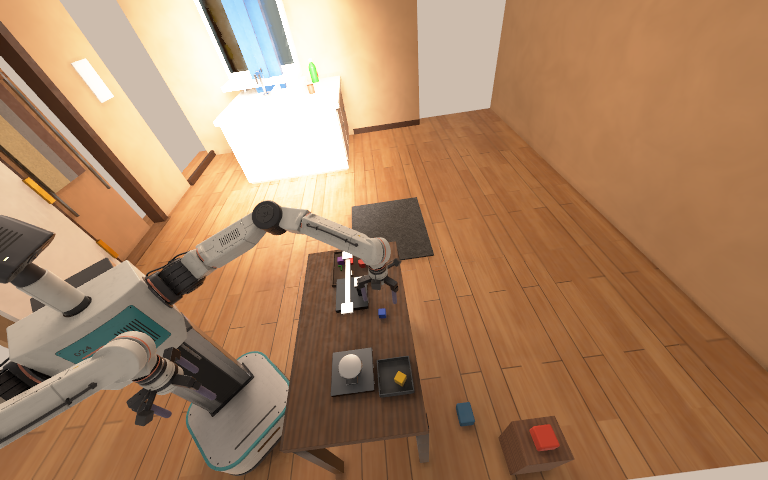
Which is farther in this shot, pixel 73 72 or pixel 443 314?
pixel 73 72

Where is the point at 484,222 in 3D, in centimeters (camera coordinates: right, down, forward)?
(99.6, -17.3, 274.0)

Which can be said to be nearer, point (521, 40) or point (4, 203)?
point (4, 203)

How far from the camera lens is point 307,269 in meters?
1.48

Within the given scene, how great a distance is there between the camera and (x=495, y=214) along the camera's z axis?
2.81 meters

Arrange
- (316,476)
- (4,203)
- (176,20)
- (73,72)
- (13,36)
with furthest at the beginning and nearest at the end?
(176,20), (73,72), (13,36), (4,203), (316,476)

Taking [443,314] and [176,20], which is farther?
[176,20]

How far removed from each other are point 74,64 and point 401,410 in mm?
4047

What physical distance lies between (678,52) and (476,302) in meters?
2.12

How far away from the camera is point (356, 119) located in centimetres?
443.4

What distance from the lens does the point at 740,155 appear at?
1574mm

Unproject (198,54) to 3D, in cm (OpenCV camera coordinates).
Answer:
(-246.3, -246.3, 367.3)

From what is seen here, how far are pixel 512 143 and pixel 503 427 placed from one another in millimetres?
3442

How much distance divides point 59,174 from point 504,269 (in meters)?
3.92

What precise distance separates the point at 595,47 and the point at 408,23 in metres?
2.27

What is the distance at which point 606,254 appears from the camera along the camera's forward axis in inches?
90.65

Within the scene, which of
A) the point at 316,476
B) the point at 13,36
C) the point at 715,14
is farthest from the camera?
the point at 13,36

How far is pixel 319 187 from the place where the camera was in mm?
3543

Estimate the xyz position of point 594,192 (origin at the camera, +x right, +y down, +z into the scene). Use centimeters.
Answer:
(204.7, -46.2, 269.0)

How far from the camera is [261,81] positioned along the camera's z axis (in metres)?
3.57

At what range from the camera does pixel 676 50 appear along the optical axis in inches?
71.55

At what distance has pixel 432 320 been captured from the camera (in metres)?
2.06

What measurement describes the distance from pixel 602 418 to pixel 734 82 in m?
2.02
